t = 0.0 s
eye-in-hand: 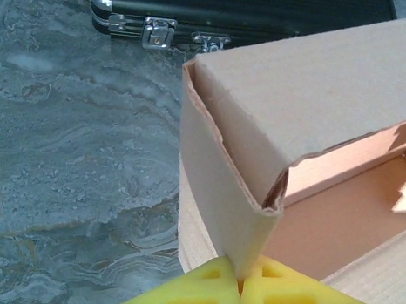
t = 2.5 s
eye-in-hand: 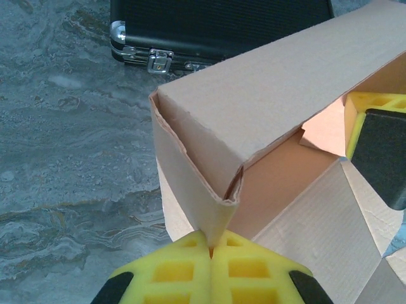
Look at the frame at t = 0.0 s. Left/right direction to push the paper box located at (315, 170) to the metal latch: left.
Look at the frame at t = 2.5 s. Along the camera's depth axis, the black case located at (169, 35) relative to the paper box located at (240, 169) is farther.
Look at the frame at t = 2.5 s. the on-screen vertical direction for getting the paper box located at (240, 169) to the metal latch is up
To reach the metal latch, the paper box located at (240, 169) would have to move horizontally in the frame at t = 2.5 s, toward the left.
